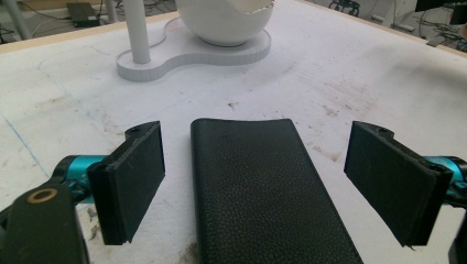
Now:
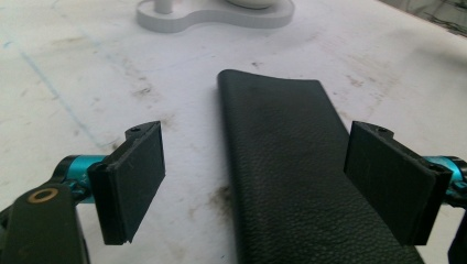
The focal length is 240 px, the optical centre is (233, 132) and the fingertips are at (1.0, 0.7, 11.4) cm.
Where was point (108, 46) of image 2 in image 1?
[88, 103]
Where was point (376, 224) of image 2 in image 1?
out of view
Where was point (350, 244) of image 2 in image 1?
out of view
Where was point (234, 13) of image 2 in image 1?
[211, 54]
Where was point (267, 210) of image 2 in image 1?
out of view
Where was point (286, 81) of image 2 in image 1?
[258, 123]
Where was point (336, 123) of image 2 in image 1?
[305, 165]
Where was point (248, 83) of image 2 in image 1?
[219, 130]
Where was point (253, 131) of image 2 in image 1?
[221, 184]
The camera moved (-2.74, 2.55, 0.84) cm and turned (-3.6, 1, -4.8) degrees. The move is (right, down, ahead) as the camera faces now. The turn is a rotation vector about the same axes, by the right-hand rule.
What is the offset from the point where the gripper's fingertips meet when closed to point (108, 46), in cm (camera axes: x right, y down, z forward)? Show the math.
Same point in image 1: (88, 103)
Lens distortion: small
Without the rotation = (88, 103) rotated by (3.6, -1, 4.8) degrees = (84, 75)
Disparity in y = 75 - 46 = 29 px
Pixels from centre = 75 - 132 = -57 px
Depth = (focal length × move down - pixels from centre × move ahead) / disparity = (240 × 2.55 - (-57) × 0.84) / 29 = (612 - (-47.88)) / 29 = 659.88 / 29 = 22.8 cm
Right of the camera = (x - centre x) × depth / focal length = (108 - 233) × 22.8 / 240 = -11.9 cm
Down from the camera = (y - centre y) × depth / focal length = (46 - 132) × 22.8 / 240 = -8.2 cm
Offset = (right, down, depth) - fingertips = (-11.9, -8.2, 22.8) - (1.0, 0.7, 11.4) = (-12.9, -8.9, 11.4) cm
Between the fingers? no
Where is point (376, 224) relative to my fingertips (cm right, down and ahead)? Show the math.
Same point in image 1: out of view, so can't triangulate
Depth ≈ 12.7 cm
Right of the camera = (x - centre x) × depth / focal length = (376 - 233) × 12.7 / 240 = 7.6 cm
Down from the camera = (y - centre y) × depth / focal length = (224 - 132) × 12.7 / 240 = 4.9 cm
Offset = (right, down, depth) - fingertips = (7.6, 4.9, 12.7) - (1.0, 0.7, 11.4) = (6.6, 4.2, 1.3) cm
Between the fingers? no
